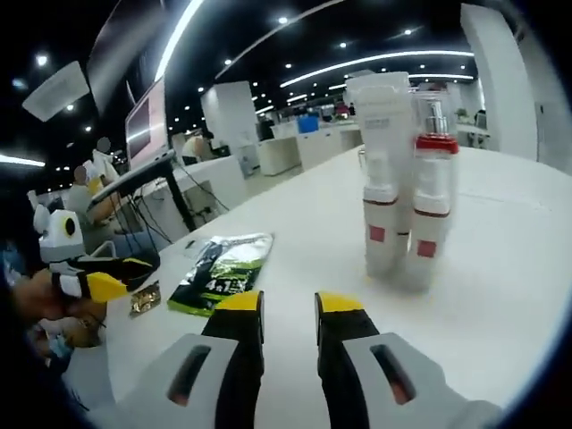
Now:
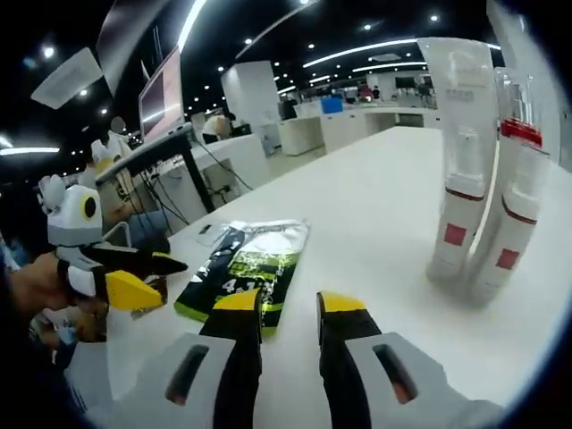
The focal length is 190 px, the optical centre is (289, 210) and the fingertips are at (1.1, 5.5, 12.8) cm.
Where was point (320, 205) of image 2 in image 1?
[285, 220]
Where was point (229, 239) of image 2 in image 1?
[210, 251]
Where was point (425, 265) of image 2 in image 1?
[367, 263]
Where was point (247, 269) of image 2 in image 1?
[224, 272]
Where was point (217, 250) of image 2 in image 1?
[201, 260]
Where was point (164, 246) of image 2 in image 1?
[146, 258]
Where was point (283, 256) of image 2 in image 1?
[252, 261]
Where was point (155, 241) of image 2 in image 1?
[140, 256]
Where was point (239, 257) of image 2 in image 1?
[217, 264]
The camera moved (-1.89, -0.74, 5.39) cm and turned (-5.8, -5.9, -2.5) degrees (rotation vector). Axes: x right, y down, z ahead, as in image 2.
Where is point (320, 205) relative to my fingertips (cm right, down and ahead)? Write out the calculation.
Same point in image 1: (285, 220)
Lens distortion: too large to triangulate
Depth ≈ 27.4 cm
Right of the camera = (x - centre x) × depth / focal length = (320 - 289) × 27.4 / 190 = 4.5 cm
Down from the camera = (y - centre y) × depth / focal length = (205 - 210) × 27.4 / 190 = -0.7 cm
Offset = (right, down, depth) - fingertips = (4.5, -0.7, 27.4) - (1.1, 5.5, 12.8) = (3.4, -6.2, 14.6) cm
If I closed now, would that point be between the fingertips? no
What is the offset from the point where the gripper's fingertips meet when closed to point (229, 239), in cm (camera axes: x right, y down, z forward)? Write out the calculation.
Same point in image 1: (210, 251)
Lens distortion: too large to triangulate
Depth ≈ 24.7 cm
Right of the camera ≈ -8.3 cm
Down from the camera ≈ 3.9 cm
Offset = (right, down, depth) - fingertips = (-8.3, 3.9, 24.7) - (1.1, 5.5, 12.8) = (-9.4, -1.6, 11.9) cm
If I closed now, would that point be between the fingertips? no
